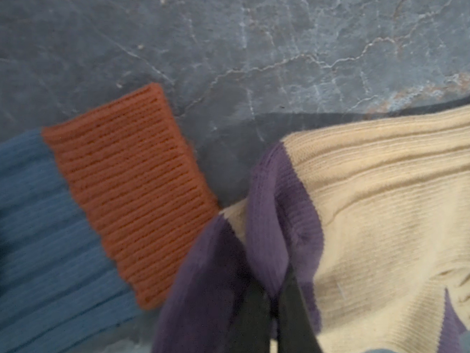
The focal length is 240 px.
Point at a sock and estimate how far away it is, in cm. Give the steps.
Position in the image: (92, 199)
Edge pixels: (23, 134), (107, 328)
Span in pixels = sqrt((107 - 23)^2 + (328 - 134)^2) = 211 px
True span: about 7.2 cm
Depth = focal length * true span / span in pixels = 240 * 7.2 / 211 = 8.2 cm
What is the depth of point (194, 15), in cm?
9.4
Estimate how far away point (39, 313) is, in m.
0.08
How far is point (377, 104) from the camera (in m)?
0.12
